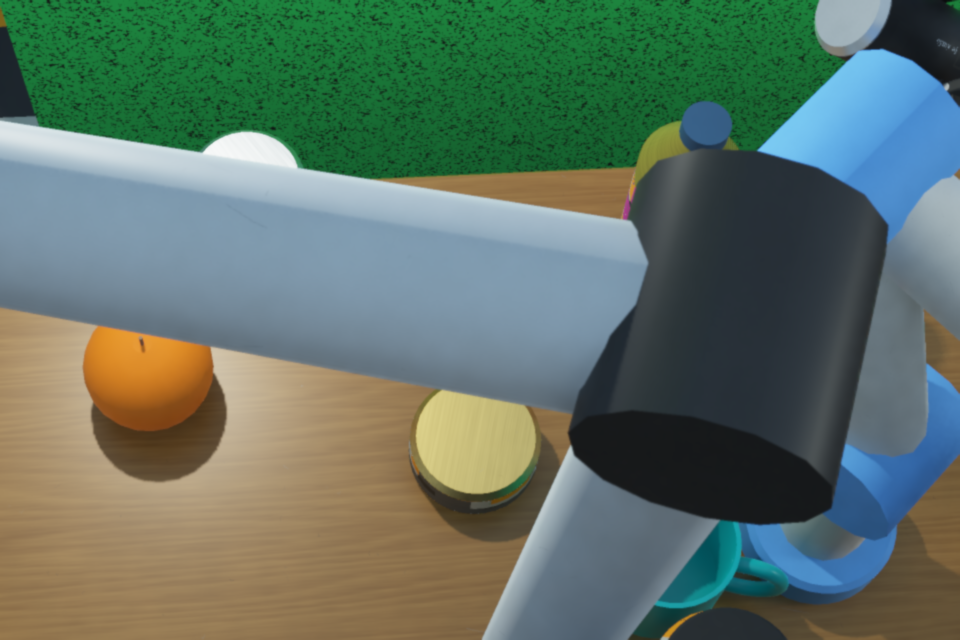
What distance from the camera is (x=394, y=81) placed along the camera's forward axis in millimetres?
1900

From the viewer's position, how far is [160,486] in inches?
48.00

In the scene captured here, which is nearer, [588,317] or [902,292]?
[588,317]

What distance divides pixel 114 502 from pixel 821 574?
454 mm

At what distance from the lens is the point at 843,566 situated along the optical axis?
118.8cm

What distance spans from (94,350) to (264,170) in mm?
673

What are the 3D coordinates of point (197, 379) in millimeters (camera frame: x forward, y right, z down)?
(1190, -179, 38)

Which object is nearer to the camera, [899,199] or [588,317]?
[588,317]

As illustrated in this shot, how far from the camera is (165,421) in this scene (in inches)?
46.92

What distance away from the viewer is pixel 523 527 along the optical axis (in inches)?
48.13

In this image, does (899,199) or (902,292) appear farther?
(902,292)

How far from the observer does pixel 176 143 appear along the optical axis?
198.2cm

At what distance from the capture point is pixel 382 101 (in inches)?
76.20

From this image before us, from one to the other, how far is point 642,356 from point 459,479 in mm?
722

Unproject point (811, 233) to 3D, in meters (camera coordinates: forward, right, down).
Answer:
(0.491, 0.087, -0.023)

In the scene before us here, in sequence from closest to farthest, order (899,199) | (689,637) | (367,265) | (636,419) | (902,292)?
(636,419) < (367,265) < (899,199) < (902,292) < (689,637)

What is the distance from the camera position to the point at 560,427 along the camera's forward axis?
4.105 feet

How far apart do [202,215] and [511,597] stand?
296 mm

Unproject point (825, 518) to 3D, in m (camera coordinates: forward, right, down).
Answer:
(1.125, 0.207, 0.119)

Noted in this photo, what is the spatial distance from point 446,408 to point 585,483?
618 mm

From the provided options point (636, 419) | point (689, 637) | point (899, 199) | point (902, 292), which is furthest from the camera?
point (689, 637)

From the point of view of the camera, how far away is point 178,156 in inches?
21.52

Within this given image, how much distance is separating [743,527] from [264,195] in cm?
73.8
